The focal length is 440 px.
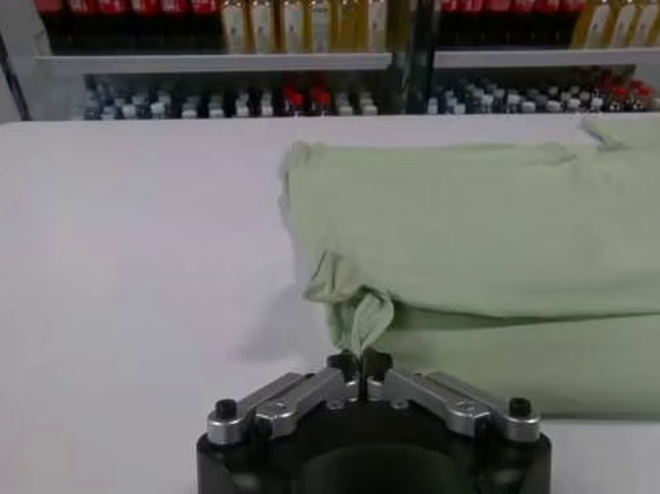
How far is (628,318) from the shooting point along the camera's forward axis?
27.6 cm

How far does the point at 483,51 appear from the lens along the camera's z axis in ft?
3.960

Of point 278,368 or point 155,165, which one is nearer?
point 278,368

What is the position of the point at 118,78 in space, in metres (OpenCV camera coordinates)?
(-0.650, -0.519, 1.367)

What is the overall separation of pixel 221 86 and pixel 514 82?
3.178ft

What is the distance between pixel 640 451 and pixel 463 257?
0.517 feet

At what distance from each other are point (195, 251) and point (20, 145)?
11.22 inches

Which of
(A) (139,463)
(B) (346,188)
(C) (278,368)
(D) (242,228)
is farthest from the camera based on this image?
(B) (346,188)

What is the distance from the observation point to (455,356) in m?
0.252

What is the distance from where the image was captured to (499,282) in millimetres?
301

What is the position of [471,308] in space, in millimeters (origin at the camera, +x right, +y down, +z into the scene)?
(89, 38, 278)

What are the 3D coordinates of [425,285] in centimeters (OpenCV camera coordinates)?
(6.4, 2.6, 29.5)

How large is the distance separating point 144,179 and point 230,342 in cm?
22.4

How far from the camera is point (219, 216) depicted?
1.177ft

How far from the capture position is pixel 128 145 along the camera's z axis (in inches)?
18.29

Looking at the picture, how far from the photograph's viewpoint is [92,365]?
237 mm

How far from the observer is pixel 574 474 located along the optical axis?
193 mm

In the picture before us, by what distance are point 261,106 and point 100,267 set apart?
1.067 metres

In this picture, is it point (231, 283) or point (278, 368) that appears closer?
point (278, 368)

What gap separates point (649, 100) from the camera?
1.357 meters

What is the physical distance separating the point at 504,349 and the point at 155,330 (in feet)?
0.669

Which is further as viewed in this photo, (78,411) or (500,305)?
(500,305)

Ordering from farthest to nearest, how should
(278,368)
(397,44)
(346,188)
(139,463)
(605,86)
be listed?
(605,86) → (397,44) → (346,188) → (278,368) → (139,463)
